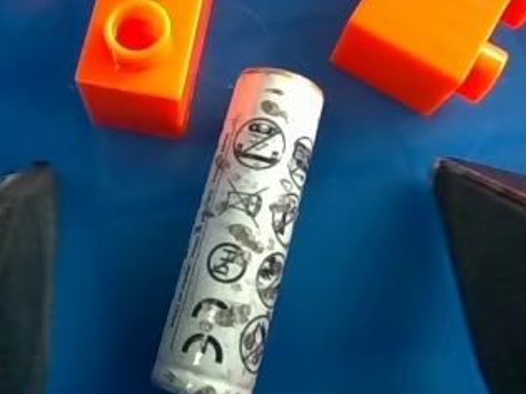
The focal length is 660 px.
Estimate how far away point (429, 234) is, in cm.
10.6
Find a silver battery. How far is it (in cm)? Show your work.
Location: (244, 232)
Edge pixels: (195, 223), (287, 247)
Size in the image = √((287 - 195)² + (247 - 223)²) = 95 px
Real size ≈ 1.3 cm
Distance from the camera = focal length × real size / size in the image = 660 × 1.3 / 95 = 9.0 cm
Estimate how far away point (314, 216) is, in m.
0.11
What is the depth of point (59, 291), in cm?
10.5
